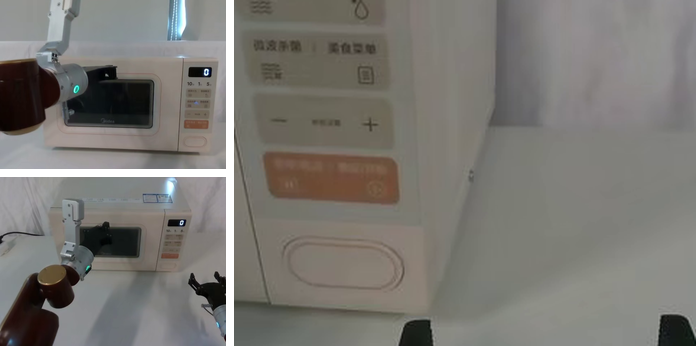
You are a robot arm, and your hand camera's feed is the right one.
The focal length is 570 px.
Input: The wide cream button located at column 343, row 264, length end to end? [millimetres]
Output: around 57 millimetres
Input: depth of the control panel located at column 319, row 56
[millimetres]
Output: Approximately 223 millimetres.
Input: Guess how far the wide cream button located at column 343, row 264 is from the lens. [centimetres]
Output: About 26.6 centimetres.
